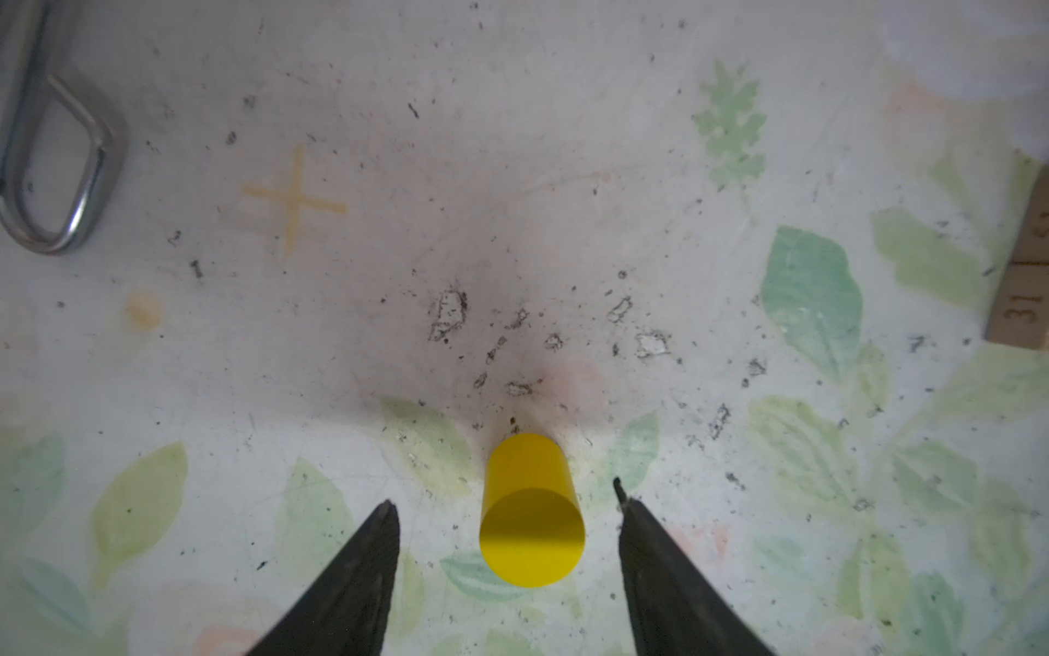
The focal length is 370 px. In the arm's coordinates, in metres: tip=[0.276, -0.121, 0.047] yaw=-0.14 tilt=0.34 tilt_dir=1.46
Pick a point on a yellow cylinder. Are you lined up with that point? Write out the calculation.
Yellow cylinder: at (533, 534)
Going straight down, the gripper lands at: (508, 505)
Error right in the picture ≈ 0.007 m
Error up in the picture ≈ -0.008 m
Picture right, in the arm's axes = (cos(yaw), sin(yaw)) = (cos(-0.14), sin(-0.14)) = (0.990, -0.140)
Picture up, in the arm's axes = (-sin(yaw), cos(yaw)) = (0.140, 0.990)
Move = error right * picture right + error up * picture up = 0.007 * (0.990, -0.140) + (-0.008) * (0.140, 0.990) = (0.006, -0.009) m
New position = tip + move = (0.276, -0.121) + (0.006, -0.009) = (0.282, -0.130) m
Distance to move = sqrt(0.006^2 + (-0.009)^2) = 0.011 m
Lined up (within 0.02 m)? 0.011 < 0.02, so yes
